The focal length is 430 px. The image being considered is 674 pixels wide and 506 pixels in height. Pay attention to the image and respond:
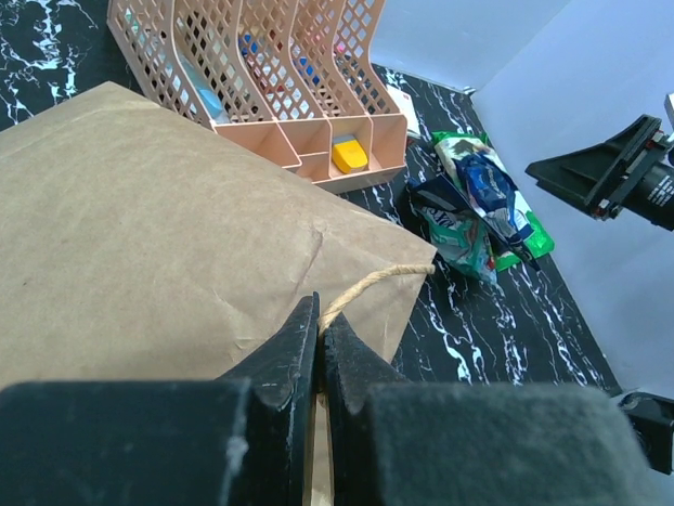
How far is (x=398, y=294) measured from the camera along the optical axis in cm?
18.1

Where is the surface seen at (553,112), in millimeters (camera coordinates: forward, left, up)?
(910, -461, 301)

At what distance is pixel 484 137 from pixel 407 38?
261 millimetres

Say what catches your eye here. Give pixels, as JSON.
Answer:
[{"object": "twine handle", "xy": [365, 282]}]

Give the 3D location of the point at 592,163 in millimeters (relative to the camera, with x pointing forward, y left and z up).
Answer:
(454, -272, 96)

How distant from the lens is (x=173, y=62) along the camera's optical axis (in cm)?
44.9

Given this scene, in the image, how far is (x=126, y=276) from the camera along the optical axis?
0.613 feet

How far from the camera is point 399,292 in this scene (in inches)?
7.13

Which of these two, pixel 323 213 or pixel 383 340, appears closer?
pixel 383 340

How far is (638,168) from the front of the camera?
432mm

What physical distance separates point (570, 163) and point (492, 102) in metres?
0.640

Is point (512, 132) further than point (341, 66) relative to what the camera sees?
Yes

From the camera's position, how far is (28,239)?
19.2 centimetres

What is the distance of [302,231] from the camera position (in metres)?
0.199

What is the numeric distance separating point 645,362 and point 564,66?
0.608m

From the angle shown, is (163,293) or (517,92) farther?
(517,92)

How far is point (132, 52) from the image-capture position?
1.675 ft

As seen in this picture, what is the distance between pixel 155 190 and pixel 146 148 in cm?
3.7
